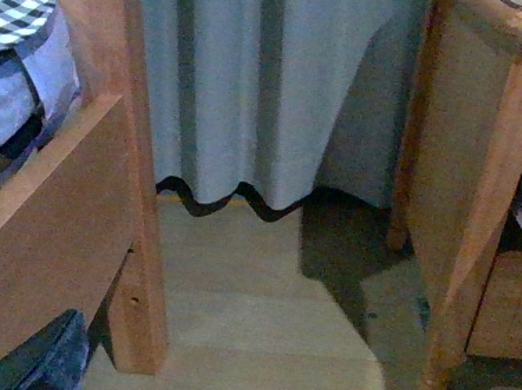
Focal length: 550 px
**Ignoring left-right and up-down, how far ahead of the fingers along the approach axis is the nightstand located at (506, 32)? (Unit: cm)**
37.0

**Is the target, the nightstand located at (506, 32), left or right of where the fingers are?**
right

